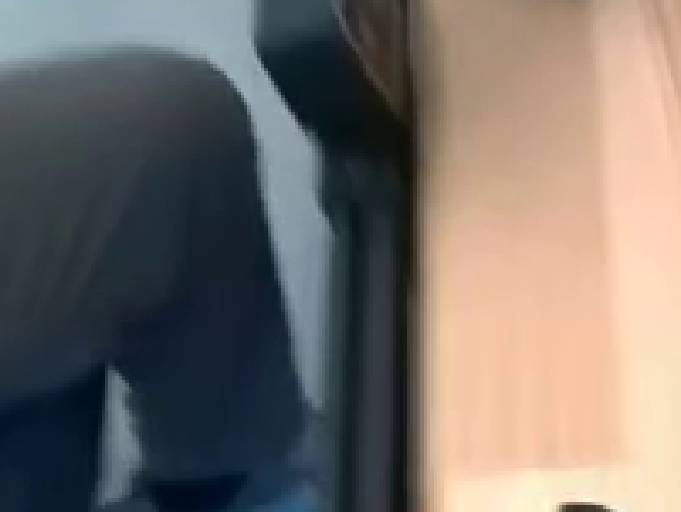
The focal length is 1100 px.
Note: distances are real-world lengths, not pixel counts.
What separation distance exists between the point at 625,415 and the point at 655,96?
0.305ft

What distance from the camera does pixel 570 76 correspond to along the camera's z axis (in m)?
0.325

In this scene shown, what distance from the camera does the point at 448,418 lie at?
0.285 metres

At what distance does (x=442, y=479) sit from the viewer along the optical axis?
277mm

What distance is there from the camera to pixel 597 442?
26.8 centimetres

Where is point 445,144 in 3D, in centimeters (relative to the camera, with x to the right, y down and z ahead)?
(3.0, -3.2, 32.8)

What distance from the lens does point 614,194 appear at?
0.301m

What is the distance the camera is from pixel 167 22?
1623mm

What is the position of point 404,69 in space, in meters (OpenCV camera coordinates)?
(0.018, -0.054, 0.335)

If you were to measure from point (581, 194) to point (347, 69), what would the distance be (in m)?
0.071

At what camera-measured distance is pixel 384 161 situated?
326 mm

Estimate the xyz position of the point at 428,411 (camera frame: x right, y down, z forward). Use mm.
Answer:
(23, 41, 288)

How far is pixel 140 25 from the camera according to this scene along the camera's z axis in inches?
64.61

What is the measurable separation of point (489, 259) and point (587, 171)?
3.6 cm

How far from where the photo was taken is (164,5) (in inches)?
64.69
